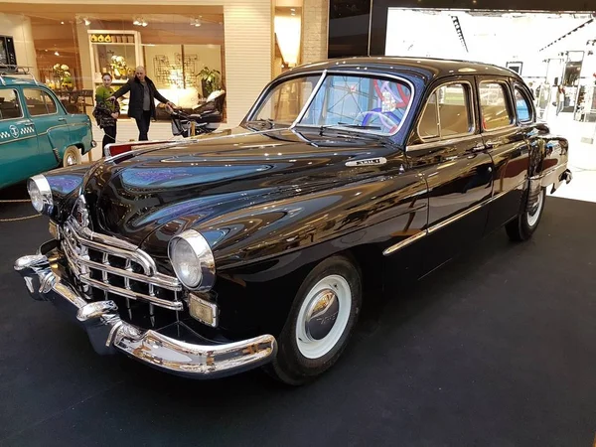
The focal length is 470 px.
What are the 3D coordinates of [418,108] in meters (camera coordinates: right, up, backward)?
(0.75, 0.71, -2.92)

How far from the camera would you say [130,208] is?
7.54 ft

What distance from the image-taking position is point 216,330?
78.9 inches

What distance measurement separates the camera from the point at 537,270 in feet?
13.3

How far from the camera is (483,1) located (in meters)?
8.88

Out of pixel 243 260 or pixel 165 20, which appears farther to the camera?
pixel 165 20

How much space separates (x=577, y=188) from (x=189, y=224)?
720 centimetres

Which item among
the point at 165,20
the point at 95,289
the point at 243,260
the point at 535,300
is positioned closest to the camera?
the point at 243,260

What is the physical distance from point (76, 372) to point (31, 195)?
1.12 m

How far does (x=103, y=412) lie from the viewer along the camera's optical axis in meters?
2.24

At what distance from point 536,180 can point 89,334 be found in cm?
405

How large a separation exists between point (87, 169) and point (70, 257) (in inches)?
28.5

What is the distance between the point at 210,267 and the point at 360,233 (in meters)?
0.89

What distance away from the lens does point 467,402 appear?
2.36m

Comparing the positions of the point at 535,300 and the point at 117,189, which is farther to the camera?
the point at 535,300

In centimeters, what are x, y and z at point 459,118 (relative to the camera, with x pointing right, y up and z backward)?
(118, 77, -344)

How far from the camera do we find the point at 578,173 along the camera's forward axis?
28.0 ft

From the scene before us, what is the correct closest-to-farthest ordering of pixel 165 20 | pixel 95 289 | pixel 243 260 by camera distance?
pixel 243 260 → pixel 95 289 → pixel 165 20

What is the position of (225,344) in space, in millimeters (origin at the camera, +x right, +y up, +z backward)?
(-300, -502, -1952)

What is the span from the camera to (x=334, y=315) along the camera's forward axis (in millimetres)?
2518

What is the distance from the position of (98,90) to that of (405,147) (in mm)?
6841

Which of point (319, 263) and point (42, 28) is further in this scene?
point (42, 28)

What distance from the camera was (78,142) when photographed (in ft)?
24.0
